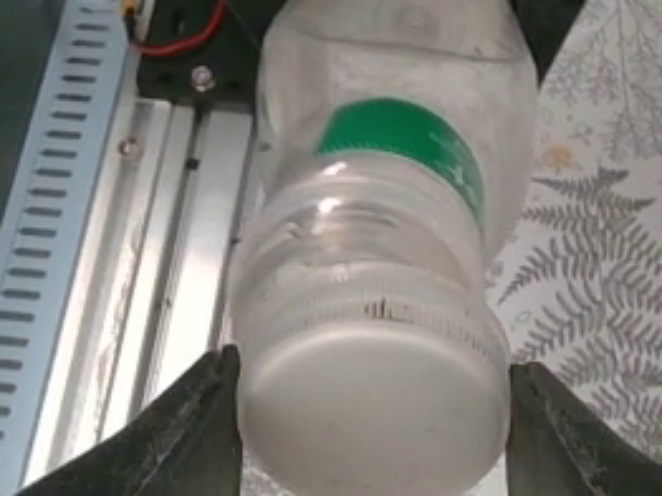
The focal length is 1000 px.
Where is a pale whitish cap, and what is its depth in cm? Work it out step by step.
Location: (375, 378)
Endpoints: (238, 392), (509, 392)
Span in the image = 509 - 238 = 271 px
Physical span: about 3.7 cm
Depth = focal length * physical span / span in the image = 1000 * 3.7 / 271 = 13.7 cm
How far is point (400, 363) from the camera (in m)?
0.13
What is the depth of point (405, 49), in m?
0.21
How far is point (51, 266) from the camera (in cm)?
47.4
